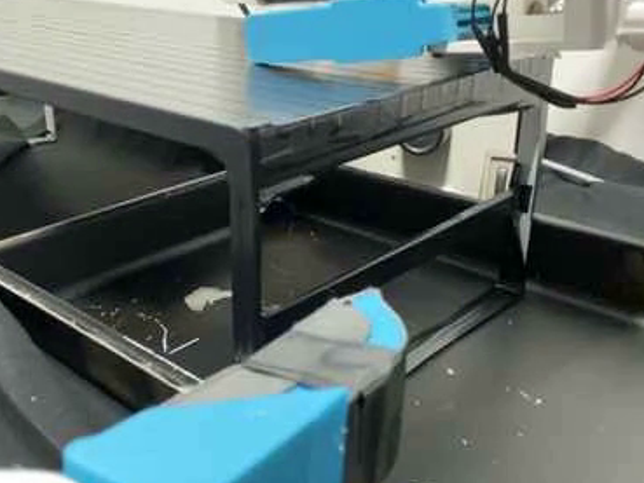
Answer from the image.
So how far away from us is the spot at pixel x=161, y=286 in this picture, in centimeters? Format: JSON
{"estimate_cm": 49.8}
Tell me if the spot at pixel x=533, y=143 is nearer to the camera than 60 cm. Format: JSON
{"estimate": true}
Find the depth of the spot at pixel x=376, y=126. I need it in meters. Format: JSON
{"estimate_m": 0.332}
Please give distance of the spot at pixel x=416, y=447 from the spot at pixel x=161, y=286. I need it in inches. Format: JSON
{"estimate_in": 8.4}
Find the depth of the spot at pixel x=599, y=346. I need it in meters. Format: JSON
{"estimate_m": 0.444}
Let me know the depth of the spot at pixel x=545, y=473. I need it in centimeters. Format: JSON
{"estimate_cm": 34.4}
